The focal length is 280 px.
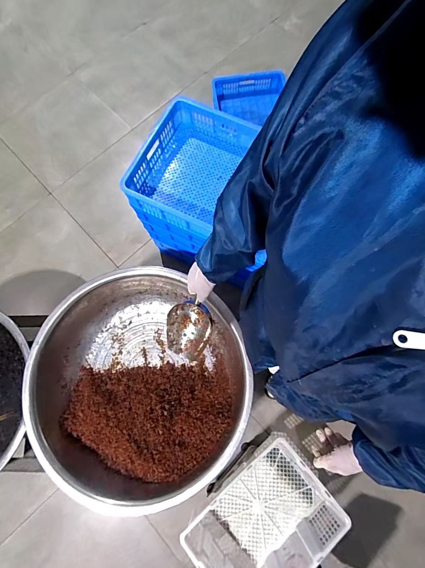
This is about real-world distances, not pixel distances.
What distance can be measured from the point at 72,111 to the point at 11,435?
1.591 metres

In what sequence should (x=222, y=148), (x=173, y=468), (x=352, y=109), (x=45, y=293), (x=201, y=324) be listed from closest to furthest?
(x=352, y=109), (x=201, y=324), (x=173, y=468), (x=222, y=148), (x=45, y=293)

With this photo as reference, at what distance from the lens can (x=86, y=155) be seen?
155.5 cm

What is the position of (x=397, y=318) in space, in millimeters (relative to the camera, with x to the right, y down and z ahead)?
(124, 23, 187)

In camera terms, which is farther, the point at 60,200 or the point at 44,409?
the point at 60,200

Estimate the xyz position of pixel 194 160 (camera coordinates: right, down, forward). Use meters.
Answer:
(-0.064, -0.443, 1.002)

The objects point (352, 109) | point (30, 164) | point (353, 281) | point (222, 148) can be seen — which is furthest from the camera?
point (30, 164)

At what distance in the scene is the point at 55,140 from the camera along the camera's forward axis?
1.522 m

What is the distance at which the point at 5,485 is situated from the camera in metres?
1.245

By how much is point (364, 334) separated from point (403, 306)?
38mm

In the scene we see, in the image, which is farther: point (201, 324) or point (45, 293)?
point (45, 293)

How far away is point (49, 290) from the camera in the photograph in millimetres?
1347

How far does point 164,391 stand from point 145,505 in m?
0.315

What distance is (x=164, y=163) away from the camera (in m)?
1.008

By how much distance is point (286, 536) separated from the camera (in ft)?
3.386

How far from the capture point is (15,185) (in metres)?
1.508

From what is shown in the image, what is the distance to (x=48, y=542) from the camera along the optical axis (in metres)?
1.091

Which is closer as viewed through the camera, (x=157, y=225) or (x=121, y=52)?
(x=157, y=225)

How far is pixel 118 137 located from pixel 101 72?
0.375m

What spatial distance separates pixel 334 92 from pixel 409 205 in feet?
0.264

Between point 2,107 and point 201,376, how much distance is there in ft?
6.133

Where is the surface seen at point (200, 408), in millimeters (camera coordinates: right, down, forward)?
(-40, 427, 962)

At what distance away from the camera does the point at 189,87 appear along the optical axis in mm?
1616
